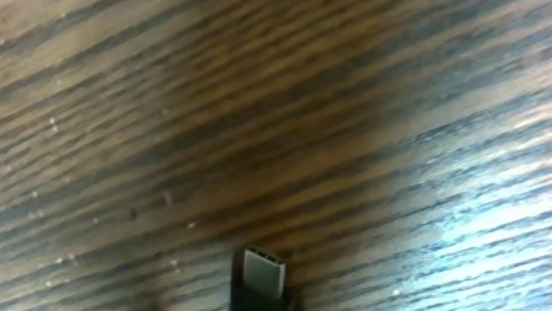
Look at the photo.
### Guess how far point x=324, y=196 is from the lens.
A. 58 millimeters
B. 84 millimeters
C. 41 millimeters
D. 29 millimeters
B.

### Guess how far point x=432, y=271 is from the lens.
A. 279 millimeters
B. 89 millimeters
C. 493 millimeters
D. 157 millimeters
B.

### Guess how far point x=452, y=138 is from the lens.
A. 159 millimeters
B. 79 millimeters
B.

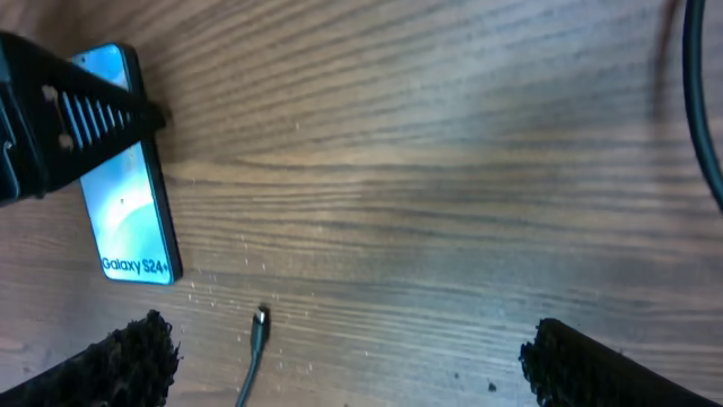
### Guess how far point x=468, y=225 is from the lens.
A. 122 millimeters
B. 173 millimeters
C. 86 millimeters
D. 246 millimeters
B.

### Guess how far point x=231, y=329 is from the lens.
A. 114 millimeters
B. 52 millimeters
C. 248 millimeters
C.

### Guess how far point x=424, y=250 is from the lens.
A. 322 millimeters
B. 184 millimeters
B.

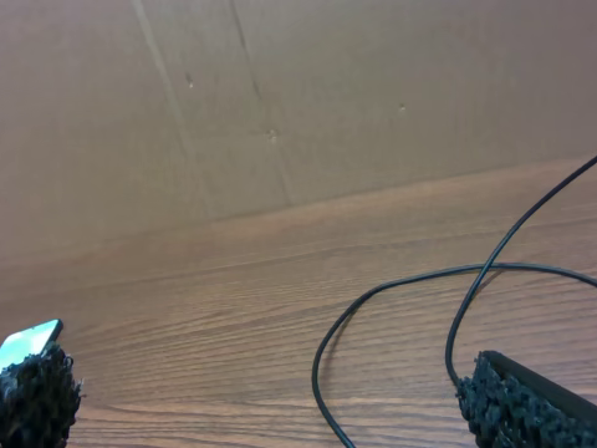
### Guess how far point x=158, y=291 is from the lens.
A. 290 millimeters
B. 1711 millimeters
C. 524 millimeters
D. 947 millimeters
C.

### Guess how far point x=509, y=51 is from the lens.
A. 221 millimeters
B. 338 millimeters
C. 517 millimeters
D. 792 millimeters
C.

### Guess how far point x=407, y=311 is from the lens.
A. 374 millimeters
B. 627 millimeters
A.

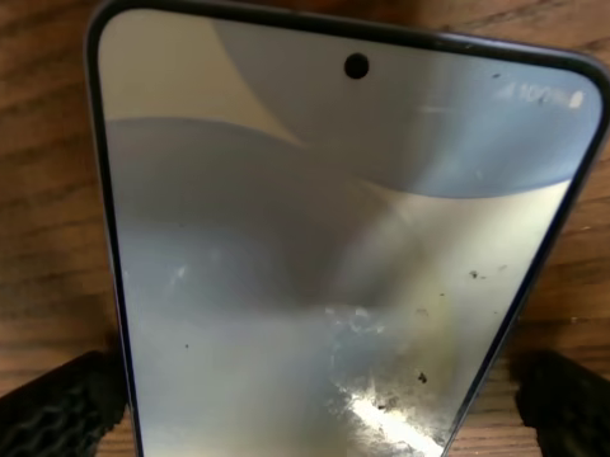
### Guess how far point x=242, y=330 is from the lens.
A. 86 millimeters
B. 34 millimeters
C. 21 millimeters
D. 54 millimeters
A.

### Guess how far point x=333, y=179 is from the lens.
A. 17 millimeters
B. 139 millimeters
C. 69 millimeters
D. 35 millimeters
C.

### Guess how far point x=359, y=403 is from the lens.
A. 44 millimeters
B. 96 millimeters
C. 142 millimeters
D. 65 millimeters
B.

